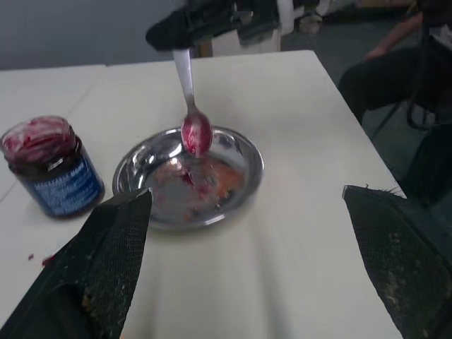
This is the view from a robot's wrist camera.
Query: Estimate the physical length of the jam jar from the picture. Use inches. Reply in plain English.
Result: I'd put the jam jar at 3.5 inches.
Query: What's the 3D distance the spoon at pixel (196, 127) to the round steel dish at pixel (196, 192)? Use inches. Reply in plain English.
Result: ~2.5 inches
Query: camera to the round steel dish distance pls
Use inches. Reply in plain English.
Result: That's 10.5 inches.
